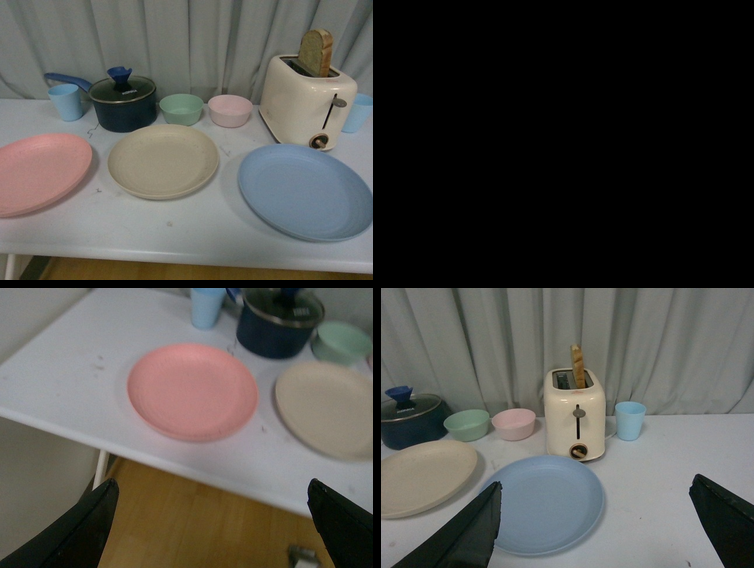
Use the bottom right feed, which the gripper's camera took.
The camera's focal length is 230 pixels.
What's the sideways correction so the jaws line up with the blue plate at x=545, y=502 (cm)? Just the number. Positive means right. -5.0
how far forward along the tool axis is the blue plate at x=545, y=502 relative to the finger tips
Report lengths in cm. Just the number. 22.5
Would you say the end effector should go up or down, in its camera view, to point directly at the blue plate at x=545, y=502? down
